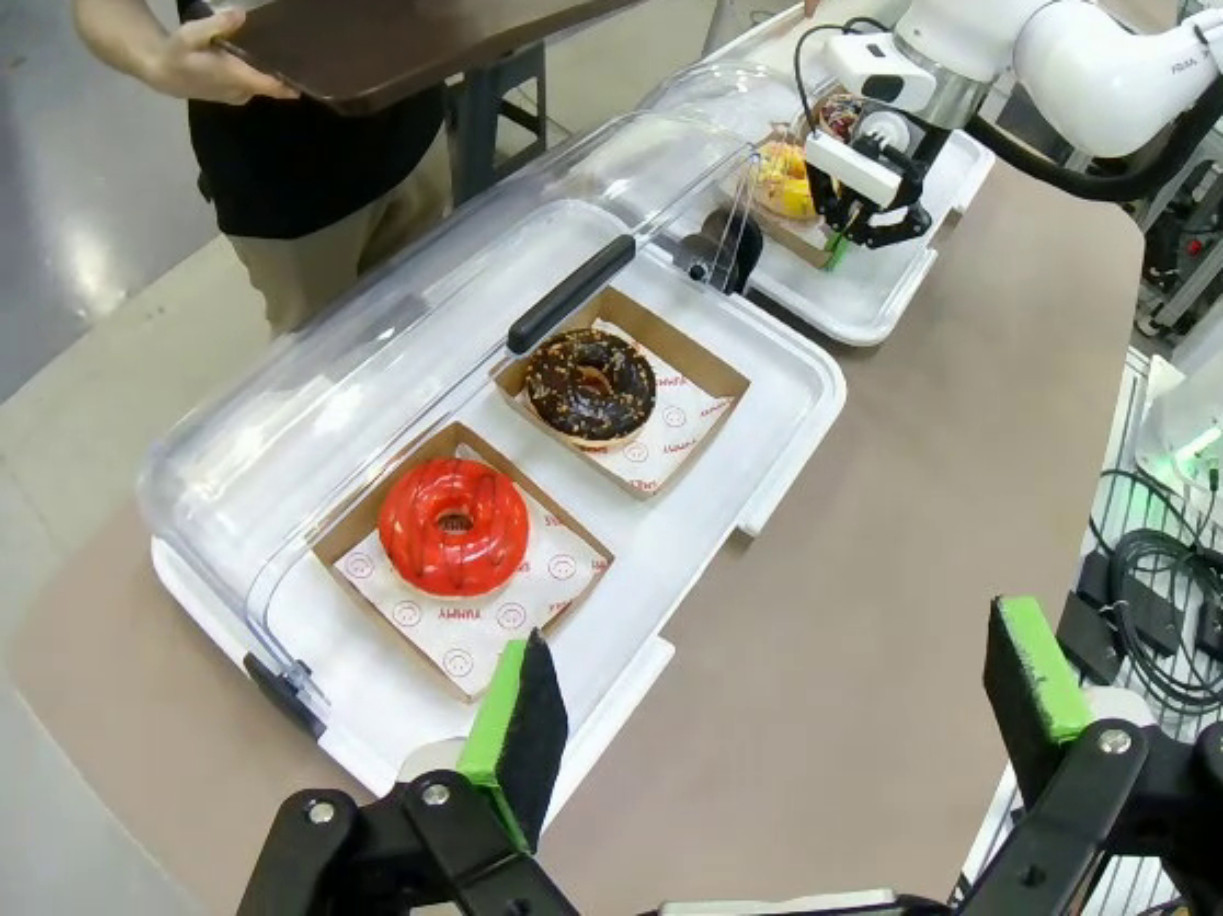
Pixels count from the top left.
The red-glazed donut @ column 454, row 522 has a width of 4 inches.
From where the picture was taken, the chocolate donut @ column 592, row 384 is about 23 inches away.
The z-distance from the camera to the red-glazed donut @ column 454, row 522 is 20 inches.
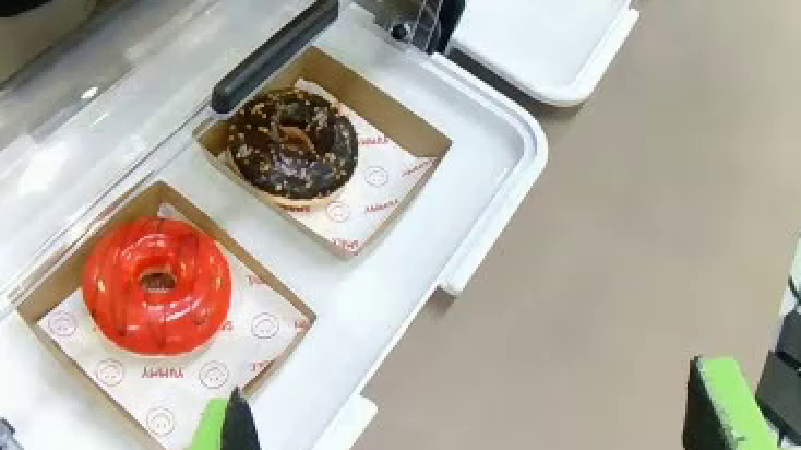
From where the picture was taken, the chocolate donut @ column 293, row 145 is about 23 inches away.
The z-distance from the camera to the red-glazed donut @ column 156, row 280 is 20 inches.
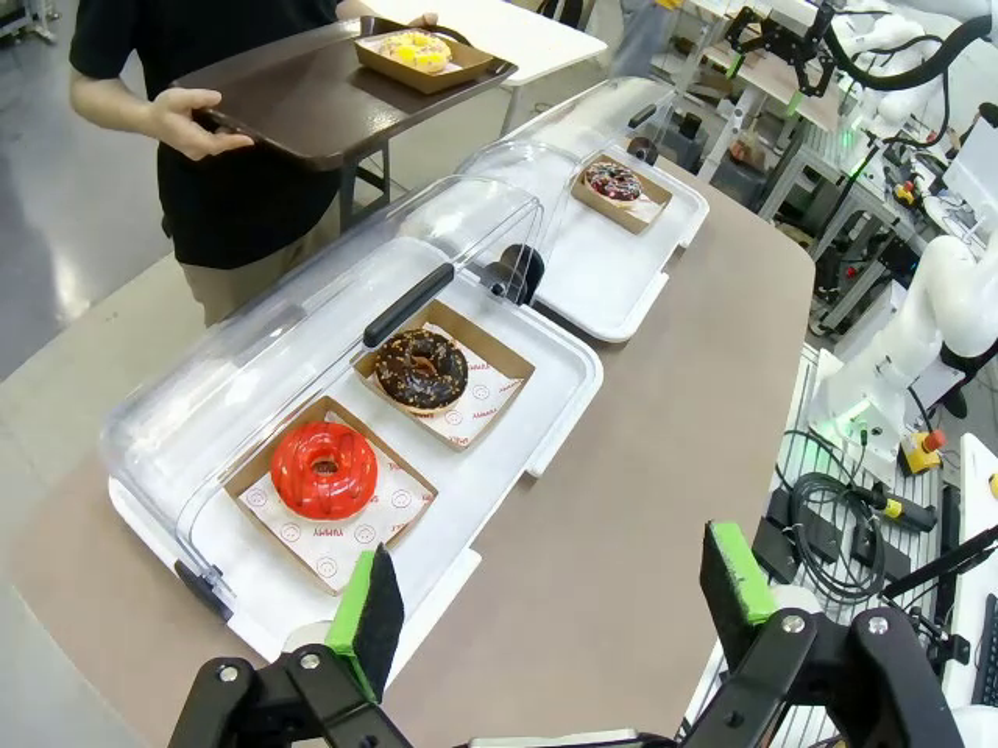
From where the picture was taken, the chocolate donut @ column 421, row 366 is about 23 inches away.
The z-distance from the camera to the red-glazed donut @ column 323, row 466 is 20 inches.
